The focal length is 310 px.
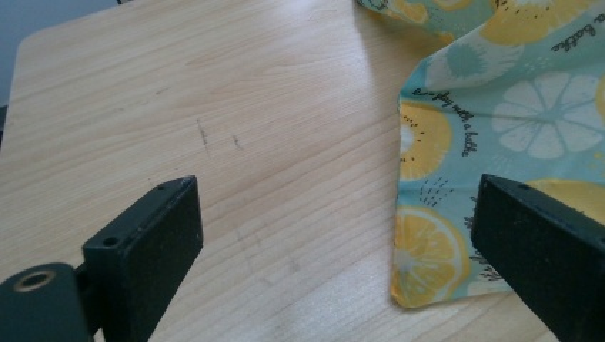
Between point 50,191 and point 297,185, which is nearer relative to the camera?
point 297,185

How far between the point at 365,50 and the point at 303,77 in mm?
62

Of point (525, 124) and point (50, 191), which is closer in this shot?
point (525, 124)

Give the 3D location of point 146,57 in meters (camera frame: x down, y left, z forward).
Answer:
(-0.112, 0.154, 0.302)

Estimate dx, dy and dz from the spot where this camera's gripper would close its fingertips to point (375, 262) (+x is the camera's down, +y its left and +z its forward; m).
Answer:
(0.040, -0.028, 0.046)

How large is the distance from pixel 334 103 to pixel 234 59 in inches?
4.40

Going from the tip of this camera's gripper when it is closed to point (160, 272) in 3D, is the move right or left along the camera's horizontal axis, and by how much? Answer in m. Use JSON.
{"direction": "left", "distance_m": 0.042}

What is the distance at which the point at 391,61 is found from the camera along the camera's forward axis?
254mm

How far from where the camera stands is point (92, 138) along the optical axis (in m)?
0.241

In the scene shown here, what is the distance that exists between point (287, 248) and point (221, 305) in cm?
4.3

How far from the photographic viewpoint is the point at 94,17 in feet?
1.207

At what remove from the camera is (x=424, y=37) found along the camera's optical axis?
268 millimetres

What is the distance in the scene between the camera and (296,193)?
0.190 meters

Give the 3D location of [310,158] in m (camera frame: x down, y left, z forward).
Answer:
(-0.008, -0.005, 0.204)

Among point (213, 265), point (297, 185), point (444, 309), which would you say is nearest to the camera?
point (444, 309)

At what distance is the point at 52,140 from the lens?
9.67 inches

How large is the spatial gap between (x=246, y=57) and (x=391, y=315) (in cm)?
23.8

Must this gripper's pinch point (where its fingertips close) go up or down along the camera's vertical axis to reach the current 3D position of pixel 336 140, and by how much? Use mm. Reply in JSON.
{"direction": "up", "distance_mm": 28}

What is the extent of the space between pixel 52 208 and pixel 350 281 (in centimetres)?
20.0

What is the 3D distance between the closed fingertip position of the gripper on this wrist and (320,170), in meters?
0.084

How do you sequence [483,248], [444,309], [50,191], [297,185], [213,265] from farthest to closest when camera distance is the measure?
1. [50,191]
2. [297,185]
3. [213,265]
4. [444,309]
5. [483,248]

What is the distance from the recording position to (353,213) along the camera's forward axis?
0.177m

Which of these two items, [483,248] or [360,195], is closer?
[483,248]

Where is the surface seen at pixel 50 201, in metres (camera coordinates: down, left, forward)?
(0.021, 0.171, 0.208)

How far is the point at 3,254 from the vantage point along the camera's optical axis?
18.8cm

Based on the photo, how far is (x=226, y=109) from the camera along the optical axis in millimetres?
243
